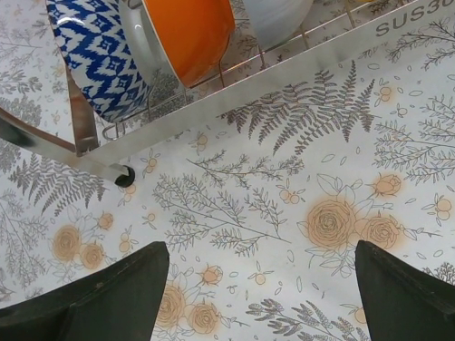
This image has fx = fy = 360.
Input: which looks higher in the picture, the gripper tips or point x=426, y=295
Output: The gripper tips
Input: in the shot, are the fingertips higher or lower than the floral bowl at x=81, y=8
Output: Lower
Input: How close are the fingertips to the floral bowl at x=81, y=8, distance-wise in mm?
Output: Approx. 232 mm
